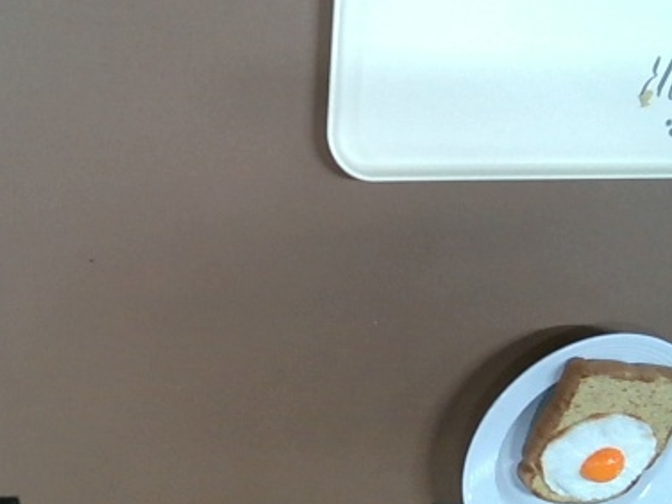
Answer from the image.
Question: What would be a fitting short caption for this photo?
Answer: Egg toast and a tray

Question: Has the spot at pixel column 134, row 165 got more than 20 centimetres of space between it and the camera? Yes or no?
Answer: yes

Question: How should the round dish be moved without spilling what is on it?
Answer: Keep it level and lift gently

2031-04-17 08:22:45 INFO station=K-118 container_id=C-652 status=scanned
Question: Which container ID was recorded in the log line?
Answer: The recorded container ID was C-652.

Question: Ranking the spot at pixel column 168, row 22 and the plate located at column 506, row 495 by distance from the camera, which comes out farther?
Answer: the plate located at column 506, row 495

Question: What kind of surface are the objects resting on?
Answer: They are resting on a plain, flat brown surface.

